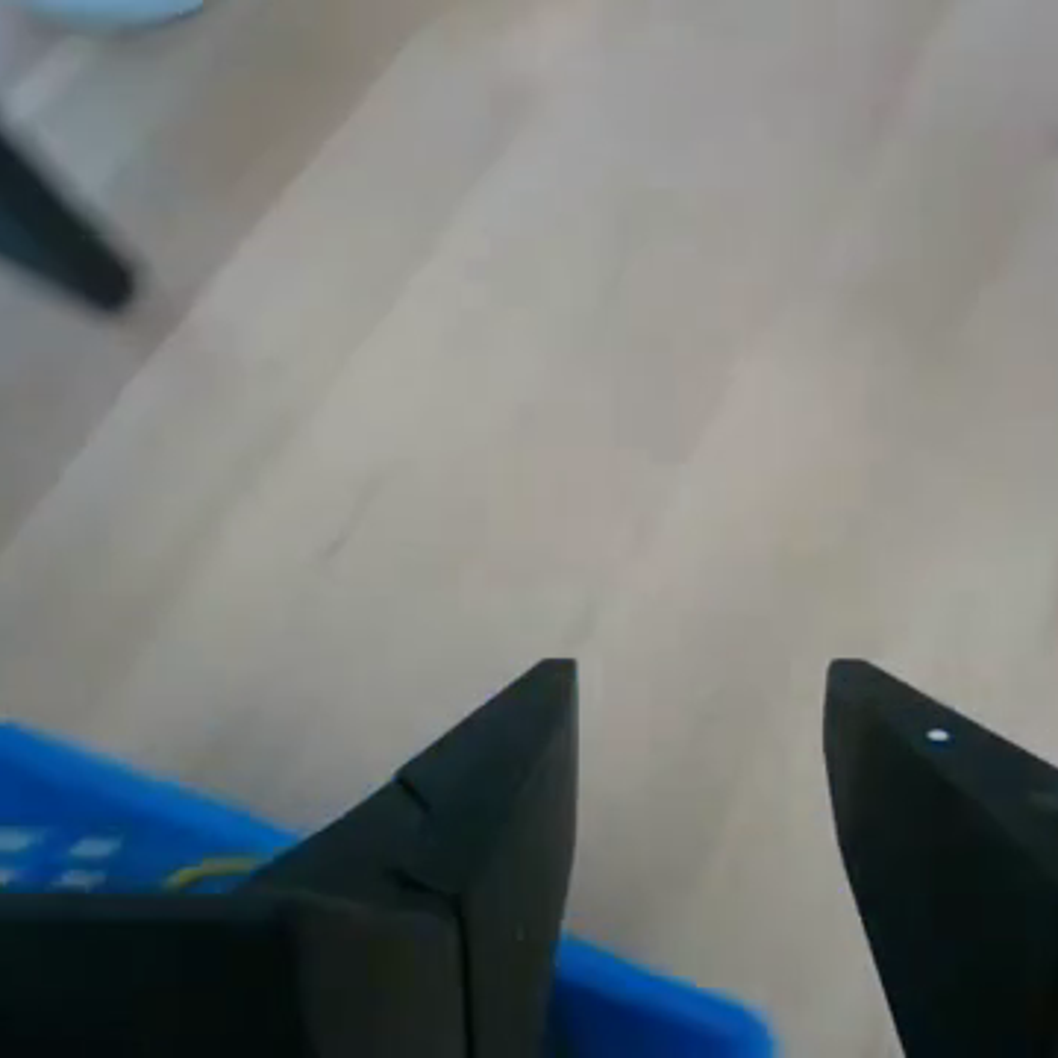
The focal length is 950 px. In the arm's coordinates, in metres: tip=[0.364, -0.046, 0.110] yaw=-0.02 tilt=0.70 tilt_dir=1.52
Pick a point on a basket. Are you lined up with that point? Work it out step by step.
Basket: pixel (36, 818)
Going straight down, the gripper lands at: (644, 796)
Error right in the picture ~ -0.120 m
Error up in the picture ~ -0.007 m
Picture right, in the arm's axes = (cos(yaw), sin(yaw)) = (cos(-0.02), sin(-0.02)) = (1.000, -0.020)
Picture up, in the arm's axes = (-sin(yaw), cos(yaw)) = (0.020, 1.000)
Move = error right * picture right + error up * picture up = -0.120 * (1.000, -0.020) + (-0.007) * (0.020, 1.000) = (-0.120, -0.005) m
Target = tip + move = (0.364, -0.046) + (-0.120, -0.005) = (0.244, -0.051) m
Distance to move = sqrt((-0.120)**2 + (-0.005)**2) = 0.120 m
Lined up (within 0.02 m)? 0.120 >= 0.02, so no
